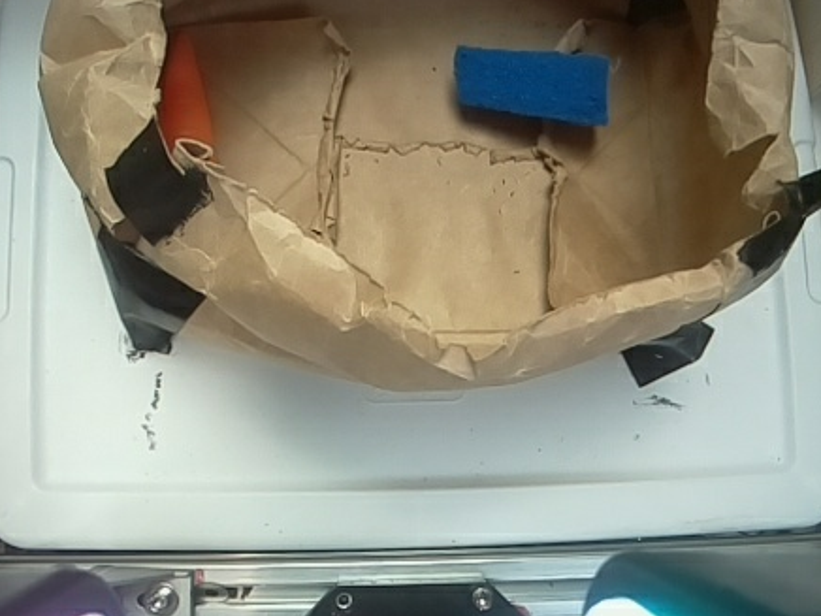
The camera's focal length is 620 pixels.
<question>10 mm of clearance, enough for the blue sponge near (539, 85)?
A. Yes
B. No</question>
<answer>B. No</answer>
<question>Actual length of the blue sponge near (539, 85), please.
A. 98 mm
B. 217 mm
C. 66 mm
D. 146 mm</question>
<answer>C. 66 mm</answer>
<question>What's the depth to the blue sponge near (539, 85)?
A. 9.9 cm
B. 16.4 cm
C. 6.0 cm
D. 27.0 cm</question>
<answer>D. 27.0 cm</answer>
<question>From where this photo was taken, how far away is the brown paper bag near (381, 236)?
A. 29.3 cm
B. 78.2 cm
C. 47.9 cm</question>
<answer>A. 29.3 cm</answer>
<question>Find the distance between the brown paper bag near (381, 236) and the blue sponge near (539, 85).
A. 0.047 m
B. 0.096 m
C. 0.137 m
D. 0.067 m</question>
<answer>B. 0.096 m</answer>
